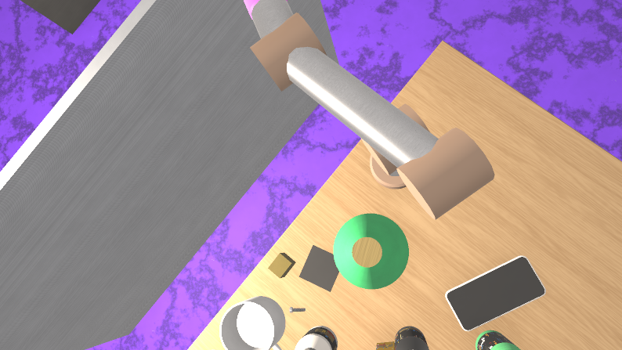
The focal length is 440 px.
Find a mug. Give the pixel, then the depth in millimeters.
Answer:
[254, 330], 756 millimeters

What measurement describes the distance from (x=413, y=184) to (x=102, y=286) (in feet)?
3.268

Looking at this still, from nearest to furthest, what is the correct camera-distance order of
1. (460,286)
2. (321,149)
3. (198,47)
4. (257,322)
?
(460,286)
(257,322)
(198,47)
(321,149)

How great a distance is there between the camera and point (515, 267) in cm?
69.4

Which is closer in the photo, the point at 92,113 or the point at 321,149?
the point at 92,113

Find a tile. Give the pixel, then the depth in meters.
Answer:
(320, 268), 0.752 meters

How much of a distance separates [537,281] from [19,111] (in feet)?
6.186

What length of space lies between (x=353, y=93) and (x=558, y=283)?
1.563ft

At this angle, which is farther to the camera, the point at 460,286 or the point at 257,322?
the point at 257,322

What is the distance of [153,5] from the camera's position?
67.0cm

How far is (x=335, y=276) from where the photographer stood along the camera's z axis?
2.447 ft

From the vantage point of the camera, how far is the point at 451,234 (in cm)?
72.7

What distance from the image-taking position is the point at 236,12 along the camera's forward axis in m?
0.842

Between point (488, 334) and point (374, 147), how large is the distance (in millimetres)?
392

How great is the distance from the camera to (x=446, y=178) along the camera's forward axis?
41.2cm

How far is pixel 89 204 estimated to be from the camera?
0.868 meters

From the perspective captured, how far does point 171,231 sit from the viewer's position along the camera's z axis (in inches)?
49.41

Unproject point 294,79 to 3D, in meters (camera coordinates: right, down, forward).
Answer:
(-0.019, -0.111, 0.517)

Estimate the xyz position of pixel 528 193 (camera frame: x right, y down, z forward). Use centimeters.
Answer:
(35.1, 2.9, 71.5)
